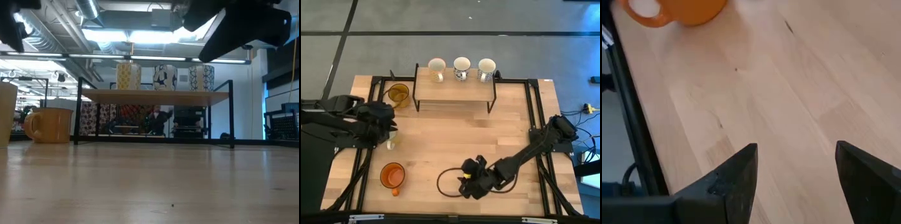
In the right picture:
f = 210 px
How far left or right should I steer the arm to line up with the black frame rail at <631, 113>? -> 21.4 cm left.
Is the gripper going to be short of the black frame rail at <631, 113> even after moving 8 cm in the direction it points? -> Yes.
